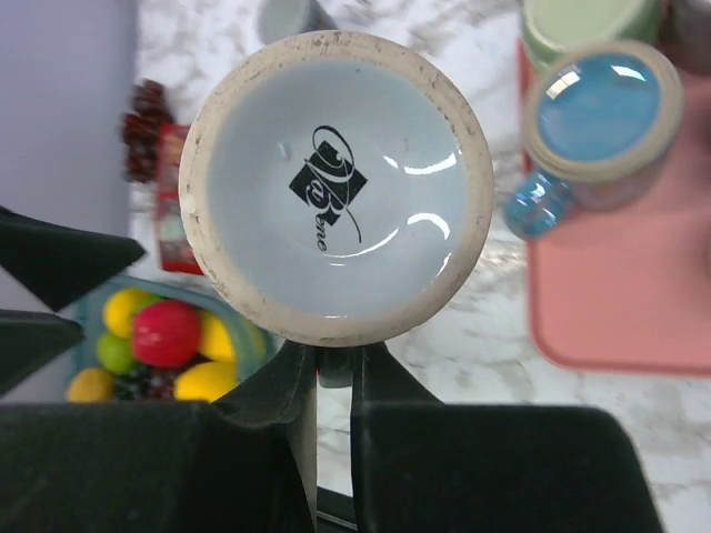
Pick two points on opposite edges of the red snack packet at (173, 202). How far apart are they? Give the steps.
Physical size ≈ 21.3 cm
Opposite edges: (166, 123), (180, 271)
Apparent size = √((180 - 166)² + (271 - 123)²) = 149 px
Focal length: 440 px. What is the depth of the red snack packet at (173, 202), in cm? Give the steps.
Depth = focal length · physical size / apparent size = 440 · 21.3 / 149 = 62.9 cm
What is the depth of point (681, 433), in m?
0.32
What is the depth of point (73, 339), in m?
0.19
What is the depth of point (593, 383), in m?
0.35
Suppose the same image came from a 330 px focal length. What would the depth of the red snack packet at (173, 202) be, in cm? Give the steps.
Depth = focal length · physical size / apparent size = 330 · 21.3 / 149 = 47.2 cm
